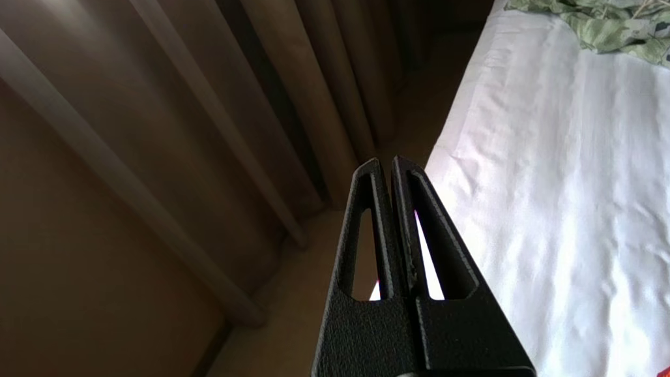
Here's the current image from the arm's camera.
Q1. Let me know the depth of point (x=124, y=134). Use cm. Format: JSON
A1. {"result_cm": 85.9}

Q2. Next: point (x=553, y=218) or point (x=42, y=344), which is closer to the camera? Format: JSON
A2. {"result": "point (x=553, y=218)"}

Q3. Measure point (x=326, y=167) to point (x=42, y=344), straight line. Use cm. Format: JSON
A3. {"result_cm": 83.2}

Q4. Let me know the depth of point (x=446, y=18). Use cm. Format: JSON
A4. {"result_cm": 199.2}

